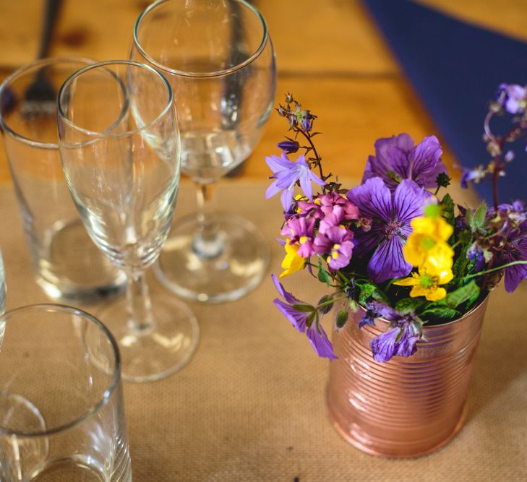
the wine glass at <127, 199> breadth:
4.9cm.
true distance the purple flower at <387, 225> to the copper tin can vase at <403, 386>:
8.2cm.
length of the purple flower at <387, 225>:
4.3cm.
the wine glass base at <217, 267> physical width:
6.7cm.
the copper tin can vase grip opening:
7.3cm.
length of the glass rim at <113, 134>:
5.1cm.
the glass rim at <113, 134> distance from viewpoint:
51.8cm.
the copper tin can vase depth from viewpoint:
53.2cm.
